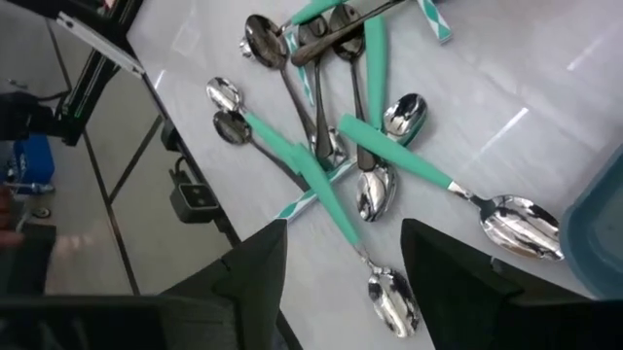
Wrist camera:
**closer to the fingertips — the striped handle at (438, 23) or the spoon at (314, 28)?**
the striped handle

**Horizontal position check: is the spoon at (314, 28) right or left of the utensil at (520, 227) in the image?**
left

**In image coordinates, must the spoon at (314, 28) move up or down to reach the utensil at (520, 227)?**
down

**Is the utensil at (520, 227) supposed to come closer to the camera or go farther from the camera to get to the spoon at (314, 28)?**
farther

